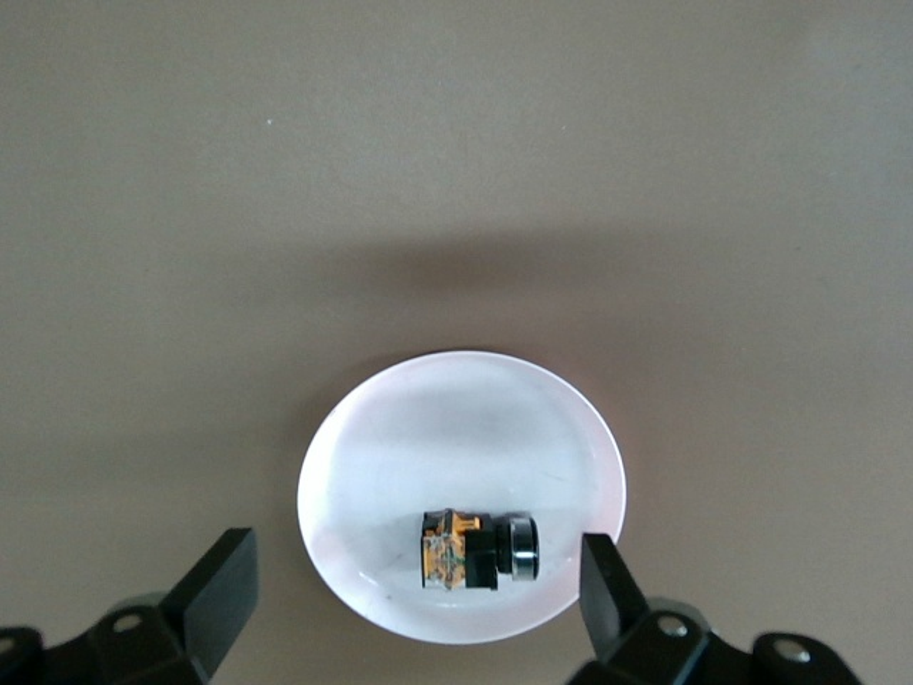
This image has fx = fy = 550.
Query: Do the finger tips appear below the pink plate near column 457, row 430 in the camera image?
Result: Yes
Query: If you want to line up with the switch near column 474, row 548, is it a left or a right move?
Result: Right
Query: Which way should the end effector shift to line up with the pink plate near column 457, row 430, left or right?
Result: Right
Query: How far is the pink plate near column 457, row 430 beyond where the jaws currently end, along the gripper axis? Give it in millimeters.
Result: 153 mm
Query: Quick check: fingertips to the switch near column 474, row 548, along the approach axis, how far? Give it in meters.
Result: 0.134 m
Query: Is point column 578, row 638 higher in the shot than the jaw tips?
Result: No
